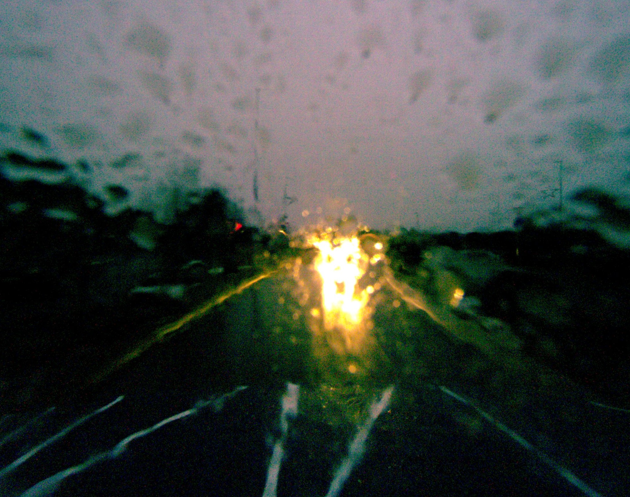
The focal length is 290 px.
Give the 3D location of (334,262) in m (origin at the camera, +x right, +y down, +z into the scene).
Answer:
(1.19, 0.90, 18.76)

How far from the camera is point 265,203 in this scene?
92.2ft

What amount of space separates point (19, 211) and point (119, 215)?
1829 cm

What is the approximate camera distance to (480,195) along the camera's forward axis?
73.9ft

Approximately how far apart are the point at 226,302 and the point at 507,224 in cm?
2194

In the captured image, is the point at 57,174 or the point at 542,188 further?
the point at 57,174

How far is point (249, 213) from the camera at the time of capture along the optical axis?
30.6 meters

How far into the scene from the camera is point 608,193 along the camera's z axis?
5857cm

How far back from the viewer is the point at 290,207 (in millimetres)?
28585

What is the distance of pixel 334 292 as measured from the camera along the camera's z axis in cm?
878

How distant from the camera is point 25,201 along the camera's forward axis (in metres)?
26.1

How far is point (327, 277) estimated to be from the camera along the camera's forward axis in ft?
62.1

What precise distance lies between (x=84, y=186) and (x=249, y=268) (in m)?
33.6

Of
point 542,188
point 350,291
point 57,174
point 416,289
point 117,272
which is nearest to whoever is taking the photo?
point 416,289

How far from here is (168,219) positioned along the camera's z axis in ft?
35.5

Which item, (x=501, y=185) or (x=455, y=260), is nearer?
(x=501, y=185)

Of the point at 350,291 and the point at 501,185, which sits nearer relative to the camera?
the point at 350,291

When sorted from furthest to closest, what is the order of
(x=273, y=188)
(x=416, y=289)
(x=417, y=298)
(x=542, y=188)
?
(x=273, y=188)
(x=542, y=188)
(x=416, y=289)
(x=417, y=298)

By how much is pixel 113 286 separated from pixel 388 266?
12706mm

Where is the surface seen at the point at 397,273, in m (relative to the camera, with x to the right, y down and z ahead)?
(3.30, 1.04, 12.18)

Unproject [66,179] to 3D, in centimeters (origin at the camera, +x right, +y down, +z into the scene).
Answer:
(-2941, -819, 3199)

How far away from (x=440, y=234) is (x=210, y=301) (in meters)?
56.2

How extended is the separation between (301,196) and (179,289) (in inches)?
849
